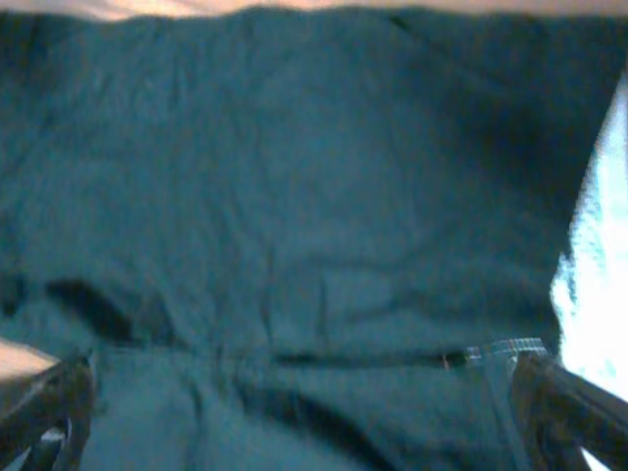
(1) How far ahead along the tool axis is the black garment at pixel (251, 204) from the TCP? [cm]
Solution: ~22.3 cm.
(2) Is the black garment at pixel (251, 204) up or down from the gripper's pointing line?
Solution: Down.
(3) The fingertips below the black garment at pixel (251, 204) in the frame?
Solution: Yes.
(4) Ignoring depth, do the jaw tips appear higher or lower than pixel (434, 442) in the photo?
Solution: Higher.
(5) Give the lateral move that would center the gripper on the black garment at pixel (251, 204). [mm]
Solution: 36 mm left.
